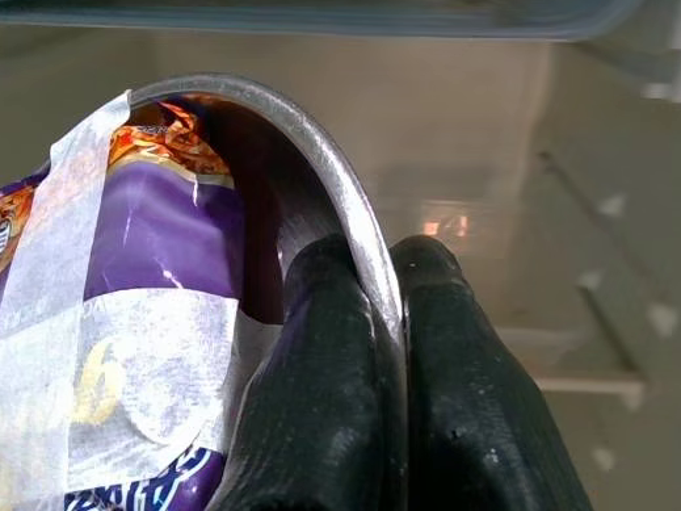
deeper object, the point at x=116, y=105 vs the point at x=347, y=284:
point at x=116, y=105
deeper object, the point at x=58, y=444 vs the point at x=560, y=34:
point at x=560, y=34
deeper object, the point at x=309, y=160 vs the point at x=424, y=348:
point at x=309, y=160
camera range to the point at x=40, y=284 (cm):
11.0
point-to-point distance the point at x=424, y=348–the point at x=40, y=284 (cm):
8.5
